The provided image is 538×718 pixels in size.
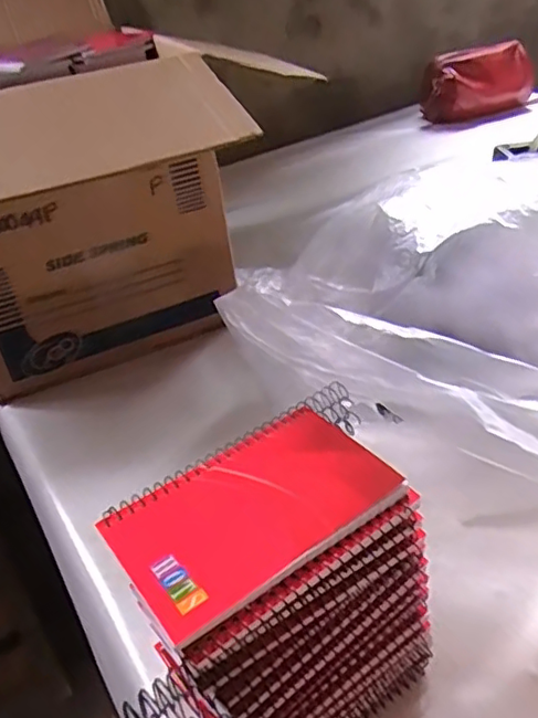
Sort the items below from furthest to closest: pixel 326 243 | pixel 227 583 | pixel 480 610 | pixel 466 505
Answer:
pixel 326 243, pixel 466 505, pixel 480 610, pixel 227 583

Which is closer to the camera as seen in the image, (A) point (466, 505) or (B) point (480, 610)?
(B) point (480, 610)

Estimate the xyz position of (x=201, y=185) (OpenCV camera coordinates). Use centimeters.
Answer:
(-6.7, -17.3, 62.5)

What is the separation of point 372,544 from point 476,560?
0.597 feet

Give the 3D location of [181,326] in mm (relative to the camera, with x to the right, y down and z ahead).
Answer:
(-95, -35, 686)

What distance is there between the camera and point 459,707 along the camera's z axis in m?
0.37

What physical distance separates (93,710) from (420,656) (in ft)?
3.27

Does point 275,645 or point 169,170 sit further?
point 169,170

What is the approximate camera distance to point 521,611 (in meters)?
0.41

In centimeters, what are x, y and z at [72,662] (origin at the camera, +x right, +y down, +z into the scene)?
(-36.5, 56.3, 119.5)

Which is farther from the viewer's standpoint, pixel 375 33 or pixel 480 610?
pixel 375 33

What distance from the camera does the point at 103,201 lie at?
59.8cm

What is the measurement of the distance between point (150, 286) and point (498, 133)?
2.825 feet

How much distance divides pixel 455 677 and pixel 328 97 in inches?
49.28

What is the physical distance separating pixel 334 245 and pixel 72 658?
3.253 feet

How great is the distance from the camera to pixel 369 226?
1.803 feet

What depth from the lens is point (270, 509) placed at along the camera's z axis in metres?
0.32

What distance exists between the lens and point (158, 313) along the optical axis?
66.9 cm

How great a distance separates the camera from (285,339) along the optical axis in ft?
1.60

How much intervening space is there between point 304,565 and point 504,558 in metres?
0.23

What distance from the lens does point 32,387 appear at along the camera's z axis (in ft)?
2.13

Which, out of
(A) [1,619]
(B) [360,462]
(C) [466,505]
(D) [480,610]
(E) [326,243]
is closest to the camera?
(B) [360,462]

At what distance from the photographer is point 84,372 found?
2.192ft
